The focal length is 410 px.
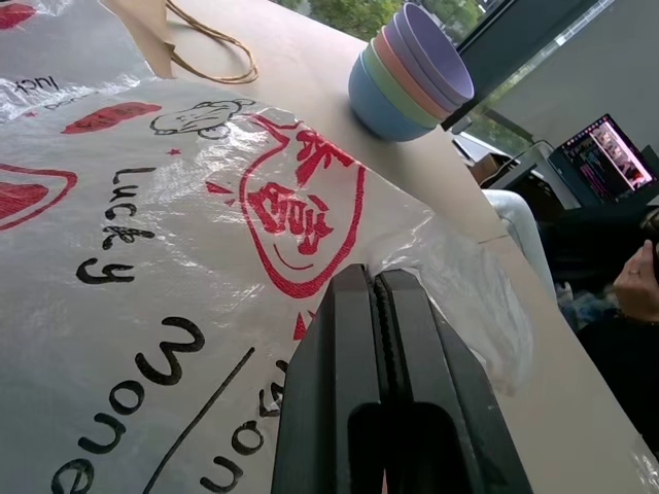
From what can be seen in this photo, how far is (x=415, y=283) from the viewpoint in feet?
0.28

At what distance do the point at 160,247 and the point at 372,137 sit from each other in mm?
394

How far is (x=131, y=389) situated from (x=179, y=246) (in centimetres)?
4.2

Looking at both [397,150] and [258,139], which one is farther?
[397,150]

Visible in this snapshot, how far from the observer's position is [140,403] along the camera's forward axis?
3.88 inches

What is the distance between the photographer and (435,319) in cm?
7.4

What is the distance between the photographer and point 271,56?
0.43 m

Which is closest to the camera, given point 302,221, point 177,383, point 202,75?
point 177,383

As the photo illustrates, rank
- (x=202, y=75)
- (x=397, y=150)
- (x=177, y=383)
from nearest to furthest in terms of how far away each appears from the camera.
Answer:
(x=177, y=383) → (x=202, y=75) → (x=397, y=150)

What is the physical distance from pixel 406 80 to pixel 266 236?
325 millimetres

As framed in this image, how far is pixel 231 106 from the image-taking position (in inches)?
6.99

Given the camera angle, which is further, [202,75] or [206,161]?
[202,75]

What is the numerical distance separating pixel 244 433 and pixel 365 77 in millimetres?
390

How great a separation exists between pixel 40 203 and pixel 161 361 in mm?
67

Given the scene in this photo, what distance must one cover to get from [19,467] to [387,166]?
42.3 cm

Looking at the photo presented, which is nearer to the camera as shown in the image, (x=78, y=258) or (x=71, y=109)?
(x=78, y=258)

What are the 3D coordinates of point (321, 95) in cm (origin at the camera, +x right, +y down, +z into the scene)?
(-0.8, -17.2, 45.3)

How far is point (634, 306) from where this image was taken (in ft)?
2.69

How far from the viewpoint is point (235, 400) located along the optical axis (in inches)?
4.12

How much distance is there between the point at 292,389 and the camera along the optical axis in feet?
0.21

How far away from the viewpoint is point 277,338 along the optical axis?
0.12m

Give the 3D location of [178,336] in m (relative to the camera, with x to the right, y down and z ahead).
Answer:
(-0.040, 0.023, 0.107)

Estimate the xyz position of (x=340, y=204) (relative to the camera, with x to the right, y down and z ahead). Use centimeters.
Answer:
(0.4, -1.6, 14.6)
